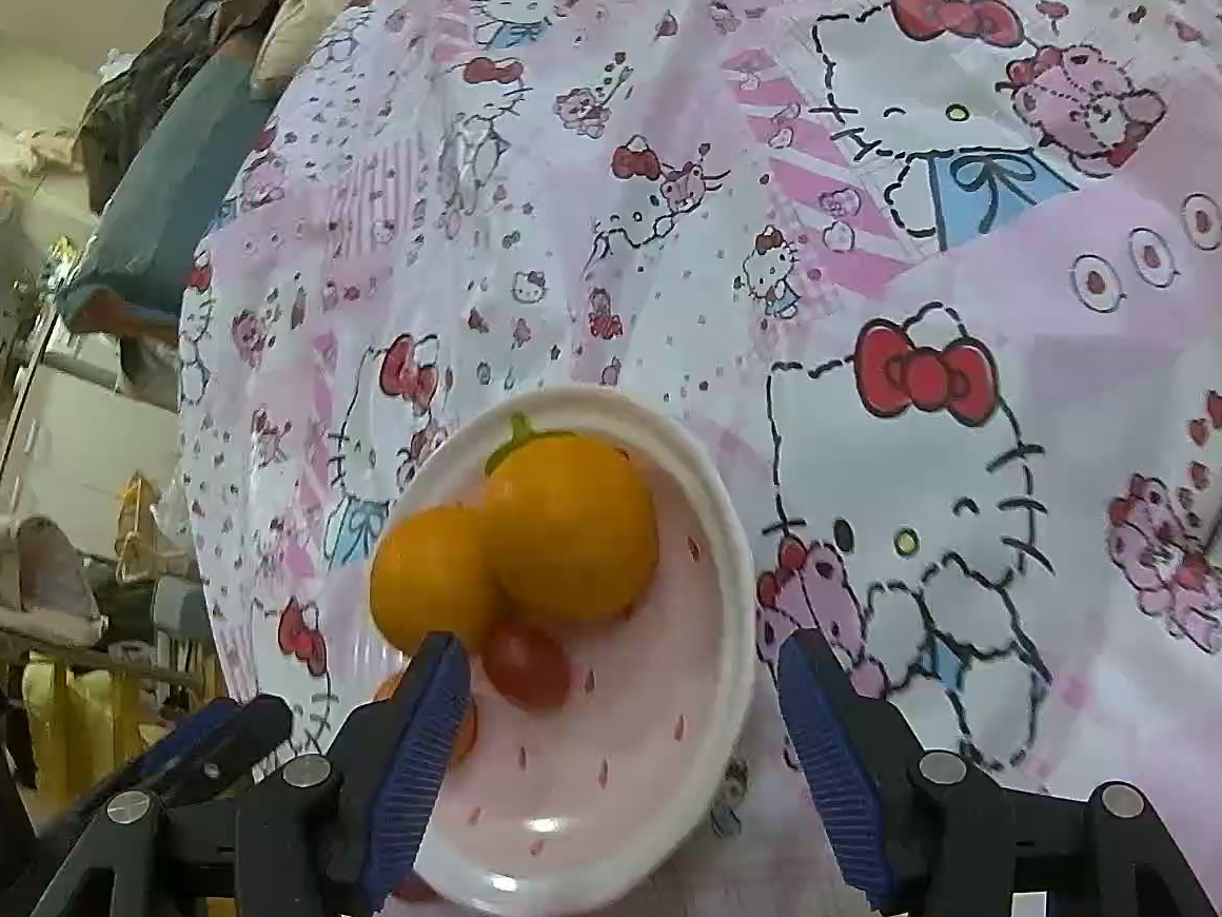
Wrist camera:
Depth estimate for the small red tomato at (527, 664), please. Roughly is fine. It's 223 mm away.
What does the small red tomato at (527, 664) measure across? Roughly is fine. Close to 34 mm.
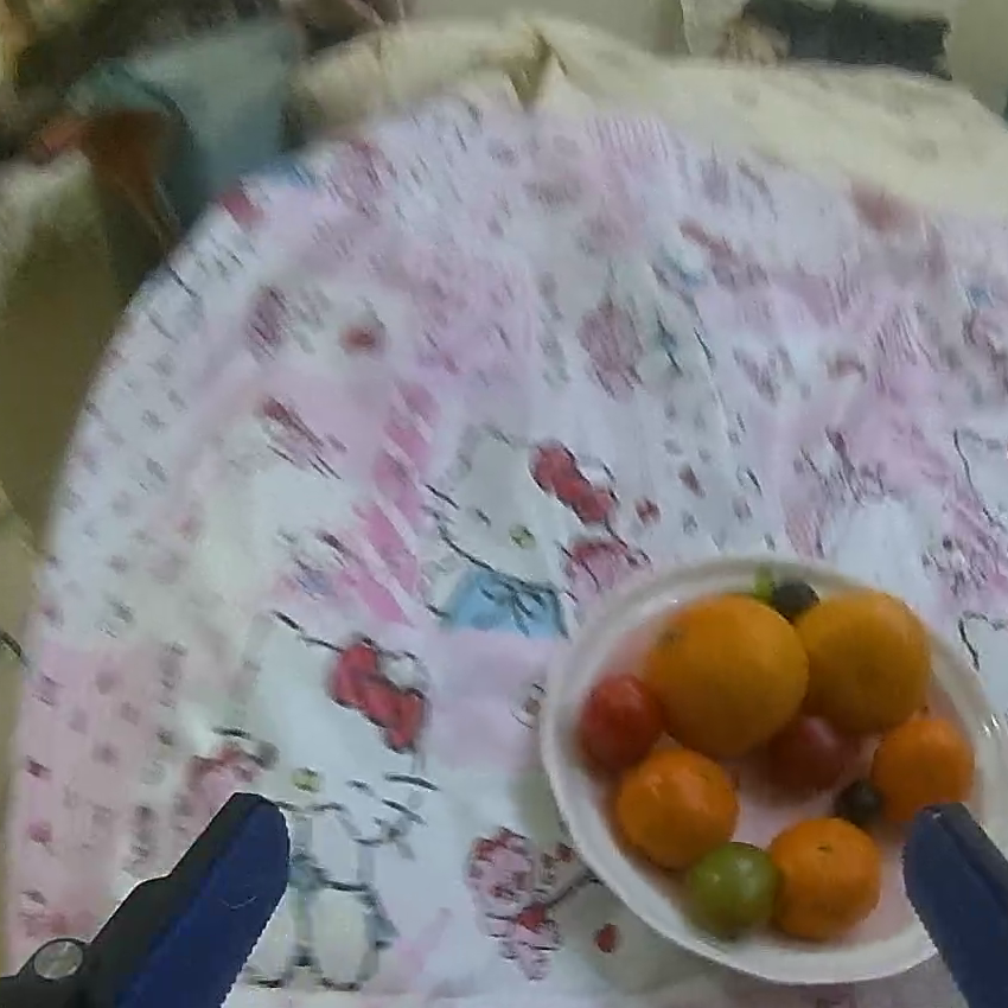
Depth estimate for the green fruit at (731, 885), please. Roughly is fine. It's 219 mm away.
What does the red tomato at (619, 731) measure across? Roughly is fine. Close to 33 mm.
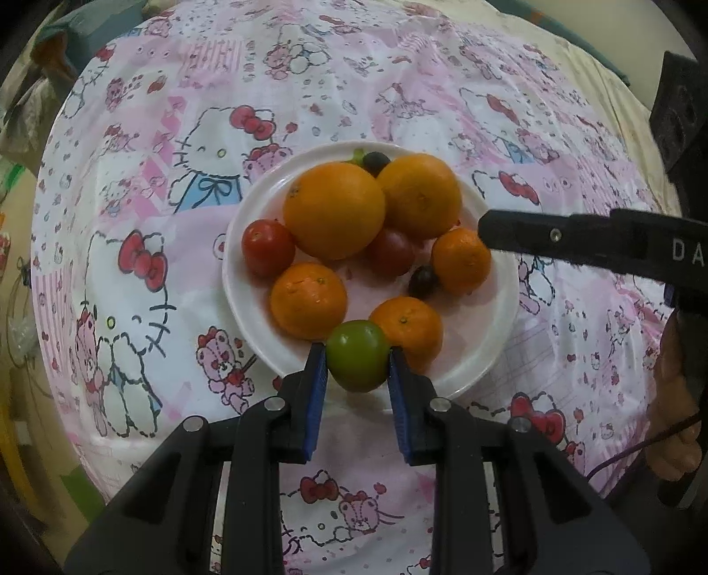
Depth estimate for the red tomato at (266, 242), please. Roughly is fine. It's 139 mm away.
What does the green fruit at (357, 346) measure across? Roughly is fine. Close to 27 mm.
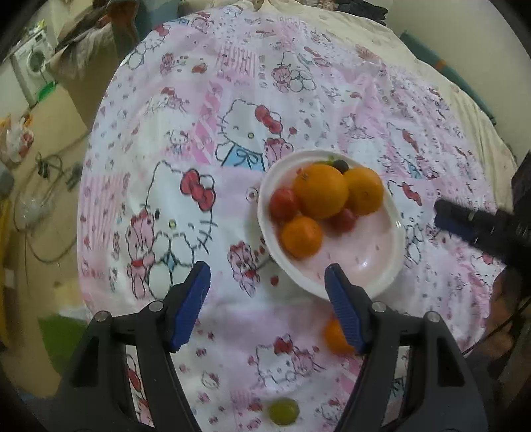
Depth estimate for the orange at (319, 186), please. Roughly is fine. It's 203 mm away.
What does the small red fruit at (284, 206) measure across? Roughly is fine. Close to 30 mm.
